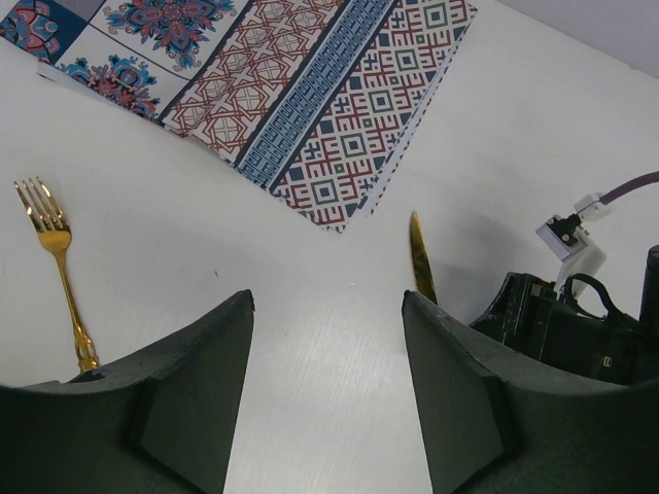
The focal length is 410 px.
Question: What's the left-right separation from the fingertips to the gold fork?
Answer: Roughly 25.6 centimeters to the left.

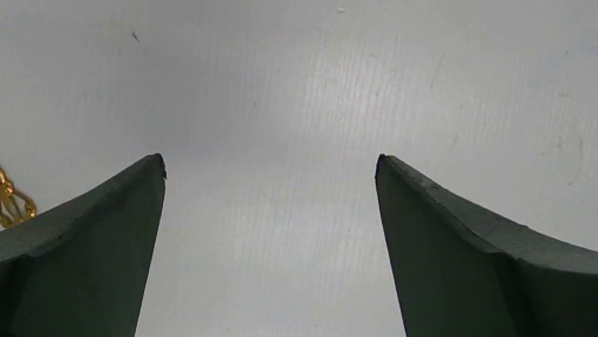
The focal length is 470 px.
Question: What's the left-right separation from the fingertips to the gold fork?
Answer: Roughly 17.8 centimeters to the left.

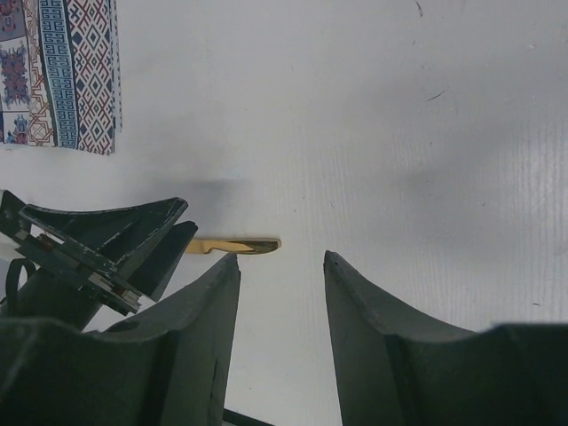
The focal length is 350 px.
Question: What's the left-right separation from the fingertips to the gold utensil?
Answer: Roughly 4.1 centimeters to the left.

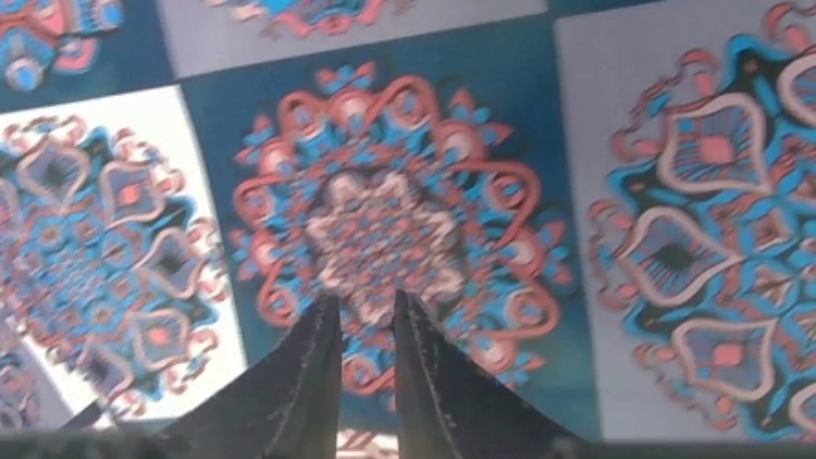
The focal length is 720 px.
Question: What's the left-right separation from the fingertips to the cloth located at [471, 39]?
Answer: Roughly 2.5 centimeters to the right.

